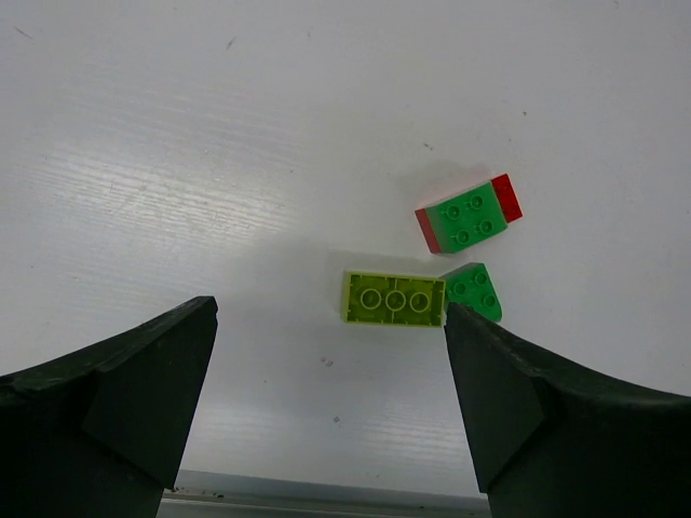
* **forward reach from the jaw tips to the green lego at (382,299):** 7.0 cm.
* **the green brick at (469,218) lateral displacement from the fingertips:** Right by 7.9 cm.
* **the green brick at (469,218) distance from lens:** 25.5 cm.
